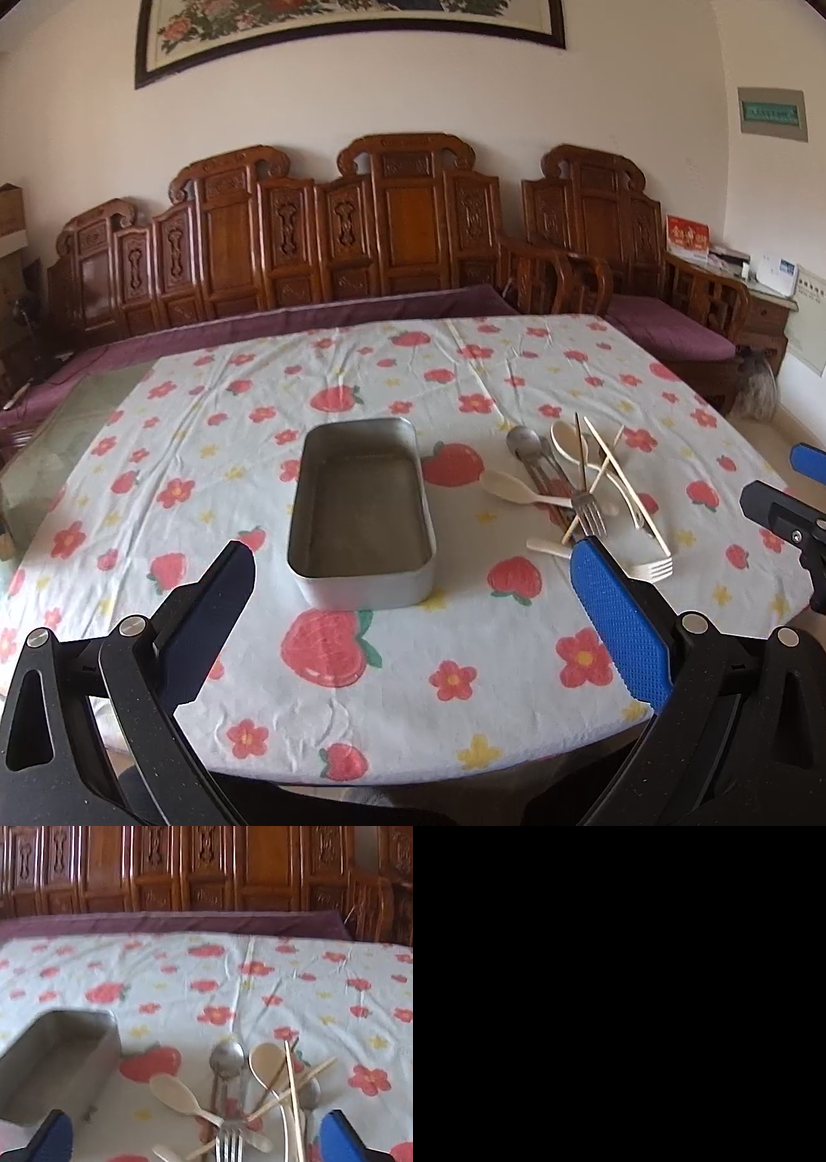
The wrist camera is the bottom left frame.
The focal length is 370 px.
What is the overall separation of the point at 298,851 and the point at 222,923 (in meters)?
0.44

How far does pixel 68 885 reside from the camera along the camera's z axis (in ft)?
5.19

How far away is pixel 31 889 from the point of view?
1.63 m

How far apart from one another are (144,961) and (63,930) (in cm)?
80.2

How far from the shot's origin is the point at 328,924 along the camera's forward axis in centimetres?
124.9

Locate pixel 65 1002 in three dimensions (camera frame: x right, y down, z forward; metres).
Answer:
(-0.249, 0.012, 0.616)

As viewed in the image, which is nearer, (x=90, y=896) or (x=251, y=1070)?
(x=251, y=1070)

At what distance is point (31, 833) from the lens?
1.56 m

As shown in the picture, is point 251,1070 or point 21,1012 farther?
point 21,1012

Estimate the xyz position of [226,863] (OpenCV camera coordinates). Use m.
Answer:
(0.080, -0.527, 1.420)

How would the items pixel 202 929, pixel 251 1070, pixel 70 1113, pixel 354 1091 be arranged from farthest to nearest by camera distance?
pixel 202 929 > pixel 251 1070 > pixel 354 1091 > pixel 70 1113

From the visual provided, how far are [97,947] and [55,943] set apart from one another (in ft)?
0.51

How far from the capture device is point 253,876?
4.632 feet

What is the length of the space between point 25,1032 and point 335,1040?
16.38 inches

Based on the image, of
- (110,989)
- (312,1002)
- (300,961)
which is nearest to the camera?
(312,1002)

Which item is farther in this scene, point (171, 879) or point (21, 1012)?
point (171, 879)

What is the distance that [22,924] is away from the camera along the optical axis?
154.1cm

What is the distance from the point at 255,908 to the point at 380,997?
3.063 ft

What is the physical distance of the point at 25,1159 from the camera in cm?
7.8

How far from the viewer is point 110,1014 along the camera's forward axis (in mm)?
460

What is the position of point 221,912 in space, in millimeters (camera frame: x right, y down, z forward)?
(58, -322, 1429)

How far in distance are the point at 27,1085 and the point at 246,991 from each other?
14.77 inches

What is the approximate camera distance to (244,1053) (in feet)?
1.53
